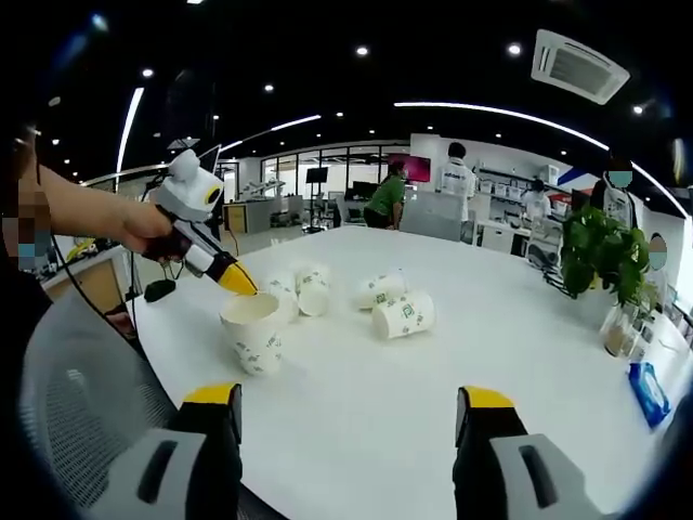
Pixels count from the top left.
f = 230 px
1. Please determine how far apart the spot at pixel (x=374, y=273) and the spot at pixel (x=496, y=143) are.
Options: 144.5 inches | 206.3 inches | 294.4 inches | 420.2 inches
206.3 inches
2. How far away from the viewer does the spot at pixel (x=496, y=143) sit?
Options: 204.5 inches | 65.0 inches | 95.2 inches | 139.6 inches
139.6 inches
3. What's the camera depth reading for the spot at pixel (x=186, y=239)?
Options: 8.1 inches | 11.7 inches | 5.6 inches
8.1 inches
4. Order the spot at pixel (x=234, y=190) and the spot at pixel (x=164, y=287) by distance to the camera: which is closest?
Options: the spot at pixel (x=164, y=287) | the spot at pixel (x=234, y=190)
the spot at pixel (x=164, y=287)
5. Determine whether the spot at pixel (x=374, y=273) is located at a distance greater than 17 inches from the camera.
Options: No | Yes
Yes
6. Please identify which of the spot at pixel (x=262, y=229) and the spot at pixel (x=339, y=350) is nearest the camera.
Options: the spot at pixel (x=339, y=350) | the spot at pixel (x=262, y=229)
the spot at pixel (x=339, y=350)
